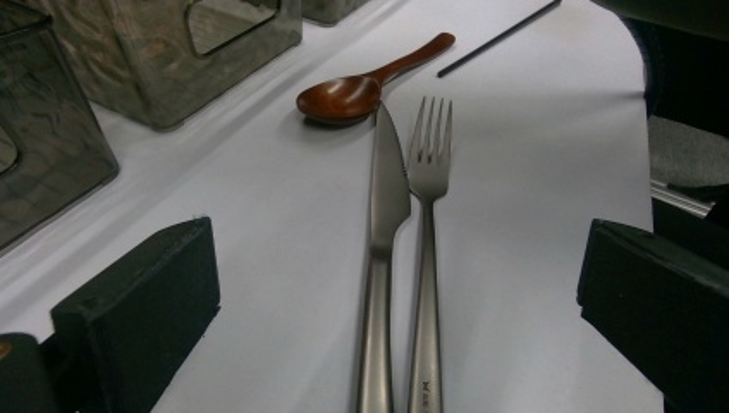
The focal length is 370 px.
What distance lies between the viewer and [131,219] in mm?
176

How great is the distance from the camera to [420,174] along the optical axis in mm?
210

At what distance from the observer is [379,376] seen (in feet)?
0.44

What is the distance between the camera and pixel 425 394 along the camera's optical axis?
13.3cm

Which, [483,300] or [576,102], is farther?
[576,102]

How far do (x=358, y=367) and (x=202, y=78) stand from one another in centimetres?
18.6

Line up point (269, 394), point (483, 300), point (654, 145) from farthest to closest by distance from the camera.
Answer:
point (654, 145), point (483, 300), point (269, 394)

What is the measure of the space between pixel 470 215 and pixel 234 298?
0.12 metres

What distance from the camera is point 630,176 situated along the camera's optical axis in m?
0.23

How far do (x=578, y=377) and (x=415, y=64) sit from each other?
23.4cm

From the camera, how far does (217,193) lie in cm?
19.1

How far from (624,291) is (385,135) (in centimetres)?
17.2

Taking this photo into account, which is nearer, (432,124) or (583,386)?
(583,386)

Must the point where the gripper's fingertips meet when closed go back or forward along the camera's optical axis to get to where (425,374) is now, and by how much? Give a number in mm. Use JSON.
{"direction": "forward", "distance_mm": 25}

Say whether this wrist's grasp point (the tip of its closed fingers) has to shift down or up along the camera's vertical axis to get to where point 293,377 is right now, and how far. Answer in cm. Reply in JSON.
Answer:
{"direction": "down", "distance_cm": 5.5}

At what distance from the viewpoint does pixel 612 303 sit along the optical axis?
0.245ft

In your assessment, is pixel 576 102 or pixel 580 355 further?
pixel 576 102

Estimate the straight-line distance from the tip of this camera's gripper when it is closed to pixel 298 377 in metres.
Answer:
0.07

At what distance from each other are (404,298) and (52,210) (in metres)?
0.17

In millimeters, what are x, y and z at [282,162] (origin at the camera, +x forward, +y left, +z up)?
(210, 46, 25)

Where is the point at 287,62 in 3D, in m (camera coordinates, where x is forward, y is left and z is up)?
(0.282, 0.058, 0.109)

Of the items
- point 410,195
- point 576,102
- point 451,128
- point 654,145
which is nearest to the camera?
point 410,195

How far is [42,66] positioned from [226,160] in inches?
3.34

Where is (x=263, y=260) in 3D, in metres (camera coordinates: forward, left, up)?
(0.167, 0.045, -0.024)

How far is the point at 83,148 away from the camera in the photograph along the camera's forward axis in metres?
0.17

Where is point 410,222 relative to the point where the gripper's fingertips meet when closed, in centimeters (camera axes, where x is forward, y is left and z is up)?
(7.5, -1.3, -0.1)

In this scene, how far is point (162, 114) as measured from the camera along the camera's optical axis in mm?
208
